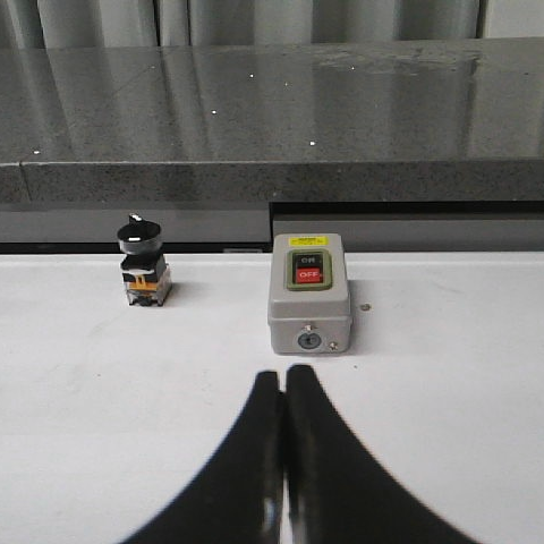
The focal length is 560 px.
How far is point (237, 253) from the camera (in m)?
0.546
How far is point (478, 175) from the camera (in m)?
0.478
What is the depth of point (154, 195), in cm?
50.9
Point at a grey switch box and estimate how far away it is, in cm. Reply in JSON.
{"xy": [309, 299], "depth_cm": 38.3}
